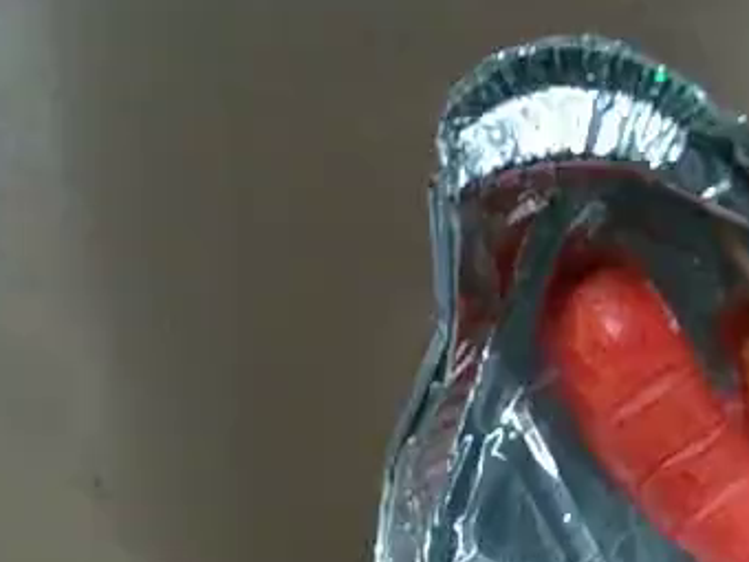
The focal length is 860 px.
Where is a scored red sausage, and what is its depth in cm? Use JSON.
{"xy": [648, 413], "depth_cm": 17.8}
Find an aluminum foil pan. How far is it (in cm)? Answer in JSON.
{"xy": [569, 137], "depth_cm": 13.1}
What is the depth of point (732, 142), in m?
0.133
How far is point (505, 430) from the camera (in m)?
0.192
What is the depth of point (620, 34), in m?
0.167
